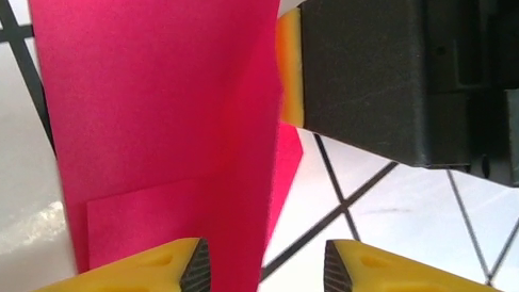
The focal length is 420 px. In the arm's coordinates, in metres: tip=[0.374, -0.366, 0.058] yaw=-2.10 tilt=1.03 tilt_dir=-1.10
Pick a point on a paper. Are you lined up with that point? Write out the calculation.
Paper: pixel (157, 60)
Going straight down, the gripper lands at: (163, 256)
Offset right in the picture ≈ -0.009 m
Offset up in the picture ≈ 0.062 m
Picture right, in the arm's axes = (cos(yaw), sin(yaw)) = (cos(-2.10), sin(-2.10)) = (-0.505, -0.863)
Picture up, in the arm's axes = (-sin(yaw), cos(yaw)) = (0.863, -0.505)
Move = offset right × picture right + offset up × picture up = -0.009 × (-0.505, -0.863) + 0.062 × (0.863, -0.505) = (0.058, -0.024) m
New position = tip + move = (0.374, -0.366) + (0.058, -0.024) = (0.432, -0.390) m
Distance to move = √(0.058² + (-0.024)²) = 0.063 m
Lined up (within 0.02 m)? 0.063 ≥ 0.02, so no
